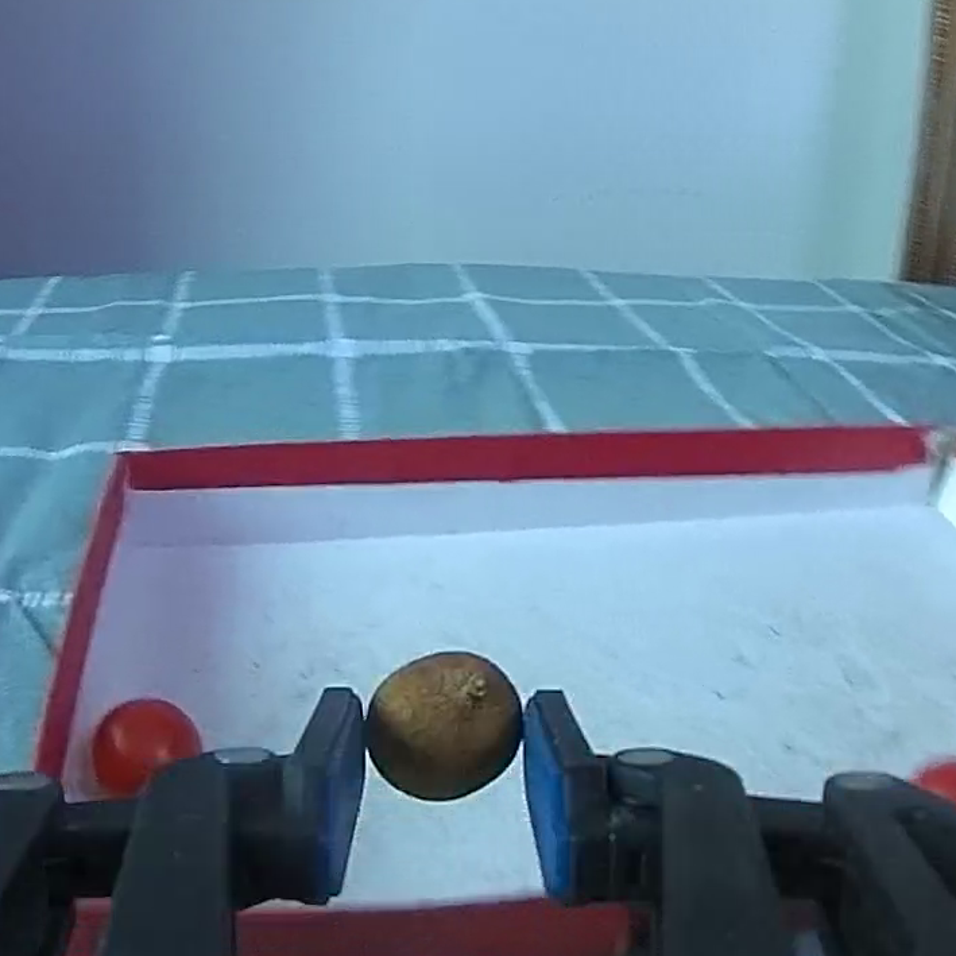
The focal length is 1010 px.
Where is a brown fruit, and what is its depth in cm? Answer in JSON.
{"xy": [444, 719], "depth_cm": 14.1}
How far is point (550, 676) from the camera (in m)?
0.278
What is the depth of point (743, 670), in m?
0.284
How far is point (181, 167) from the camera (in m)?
1.172
